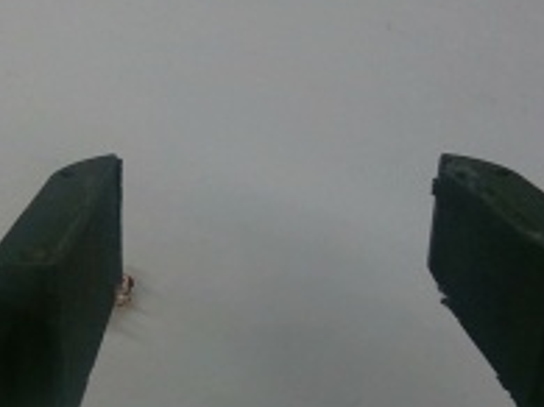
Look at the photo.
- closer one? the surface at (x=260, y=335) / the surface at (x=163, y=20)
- The surface at (x=260, y=335).
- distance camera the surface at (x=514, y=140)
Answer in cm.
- 23.0 centimetres.
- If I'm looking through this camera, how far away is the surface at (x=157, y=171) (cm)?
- 20.5 centimetres.
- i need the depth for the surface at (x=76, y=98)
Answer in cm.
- 21.6 centimetres.
